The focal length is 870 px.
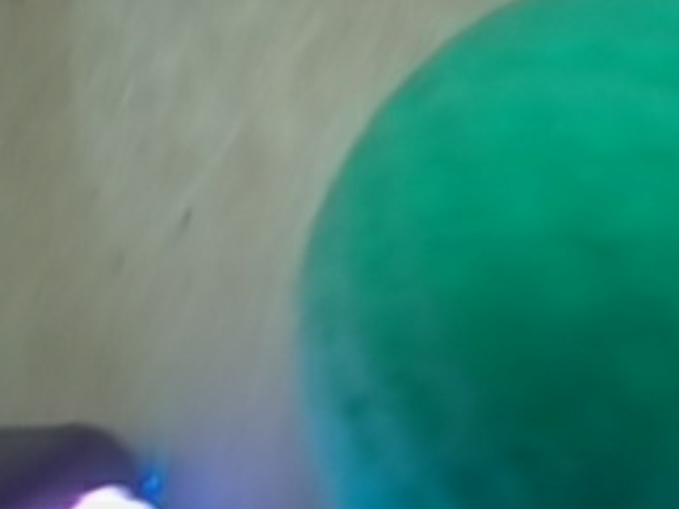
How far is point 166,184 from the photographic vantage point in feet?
0.214

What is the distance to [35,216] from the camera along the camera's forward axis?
6.5 centimetres

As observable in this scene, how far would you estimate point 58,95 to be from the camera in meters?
0.065

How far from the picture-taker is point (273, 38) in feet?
0.216

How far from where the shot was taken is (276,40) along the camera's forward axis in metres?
0.066

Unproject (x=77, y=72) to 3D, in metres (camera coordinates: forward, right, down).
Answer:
(0.065, -0.020, -0.014)

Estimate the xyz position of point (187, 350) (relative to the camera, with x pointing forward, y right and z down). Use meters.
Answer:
(0.065, -0.011, 0.007)

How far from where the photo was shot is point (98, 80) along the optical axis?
0.214ft

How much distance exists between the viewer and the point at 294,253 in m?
0.065

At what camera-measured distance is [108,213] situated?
0.214ft

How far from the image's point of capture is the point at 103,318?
6.5cm
